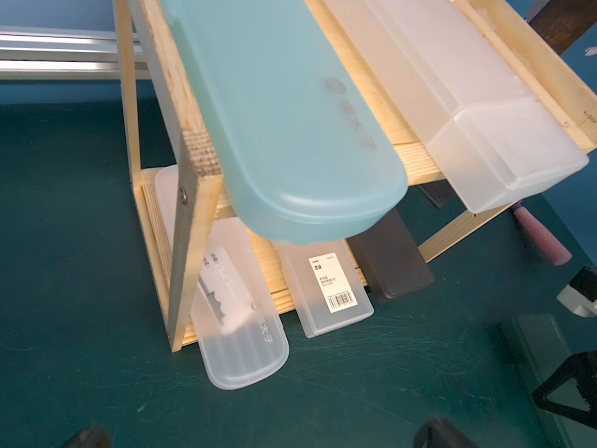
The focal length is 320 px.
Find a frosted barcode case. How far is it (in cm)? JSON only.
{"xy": [330, 292], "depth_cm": 30.1}
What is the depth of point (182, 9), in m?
0.12
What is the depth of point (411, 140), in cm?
16.8
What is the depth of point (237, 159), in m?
0.10
